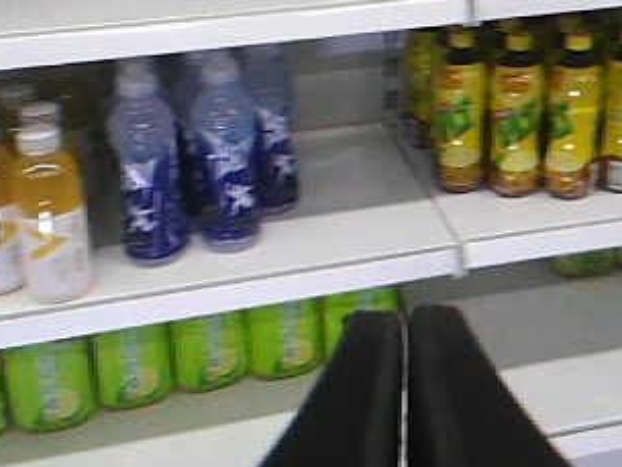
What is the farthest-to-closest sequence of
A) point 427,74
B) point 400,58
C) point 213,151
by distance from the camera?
1. point 400,58
2. point 427,74
3. point 213,151

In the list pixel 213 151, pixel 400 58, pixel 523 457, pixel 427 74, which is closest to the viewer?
pixel 523 457

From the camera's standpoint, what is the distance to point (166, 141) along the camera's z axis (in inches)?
43.68

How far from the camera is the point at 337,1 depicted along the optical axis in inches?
39.86

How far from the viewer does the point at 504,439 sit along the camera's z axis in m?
0.09

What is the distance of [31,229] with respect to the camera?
1.06 meters

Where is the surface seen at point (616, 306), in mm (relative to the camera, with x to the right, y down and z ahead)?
(444, 108, 1458)

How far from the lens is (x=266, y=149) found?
1181 mm

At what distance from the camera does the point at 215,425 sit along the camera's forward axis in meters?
1.31

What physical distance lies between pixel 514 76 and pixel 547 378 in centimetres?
42.2

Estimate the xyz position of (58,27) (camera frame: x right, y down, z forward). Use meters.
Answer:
(-0.242, -0.198, 0.978)

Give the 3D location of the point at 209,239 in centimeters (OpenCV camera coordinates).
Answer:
(-11.7, 0.6, 118.4)

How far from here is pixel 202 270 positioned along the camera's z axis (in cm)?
115.3

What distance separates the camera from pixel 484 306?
1.48 m

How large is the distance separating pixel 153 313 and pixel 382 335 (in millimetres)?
1038

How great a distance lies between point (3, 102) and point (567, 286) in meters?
0.84

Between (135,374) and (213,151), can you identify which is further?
(135,374)

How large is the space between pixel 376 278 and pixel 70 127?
38.7cm

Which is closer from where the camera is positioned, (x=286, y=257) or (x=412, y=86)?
(x=286, y=257)

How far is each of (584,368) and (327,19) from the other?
637 mm

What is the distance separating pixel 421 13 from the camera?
1009 millimetres

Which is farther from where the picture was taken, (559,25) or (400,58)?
(400,58)

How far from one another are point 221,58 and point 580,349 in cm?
64.7
